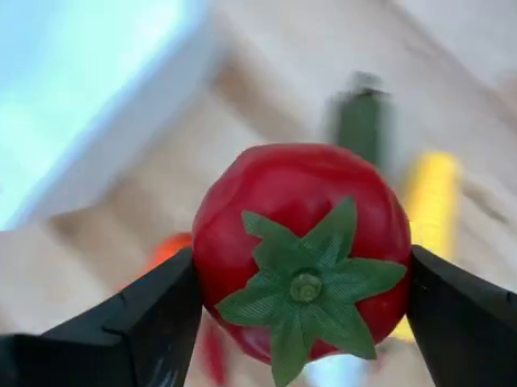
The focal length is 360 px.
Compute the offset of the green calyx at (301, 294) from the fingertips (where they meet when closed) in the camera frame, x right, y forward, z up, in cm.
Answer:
[-0.3, -2.7, -0.2]
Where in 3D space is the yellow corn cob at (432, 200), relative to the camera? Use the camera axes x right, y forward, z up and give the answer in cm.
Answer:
[10.1, 22.0, 0.1]
